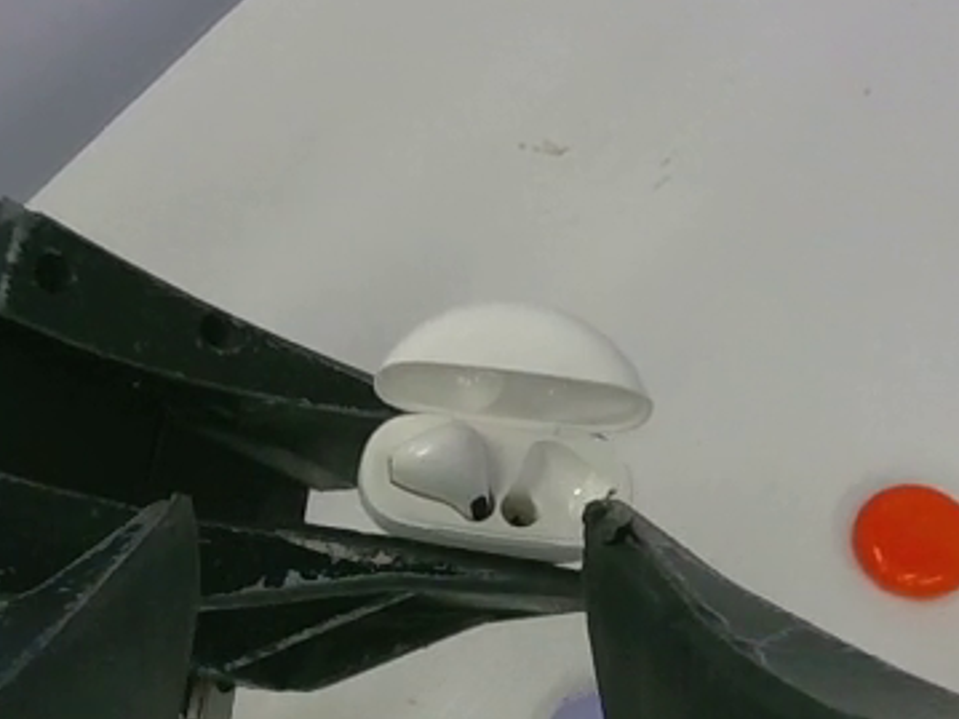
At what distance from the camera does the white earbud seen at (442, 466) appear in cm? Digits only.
17.7
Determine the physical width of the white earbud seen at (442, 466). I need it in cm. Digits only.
1.6
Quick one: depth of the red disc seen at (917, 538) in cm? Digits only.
43.2
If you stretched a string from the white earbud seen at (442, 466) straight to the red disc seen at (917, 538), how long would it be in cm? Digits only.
33.2
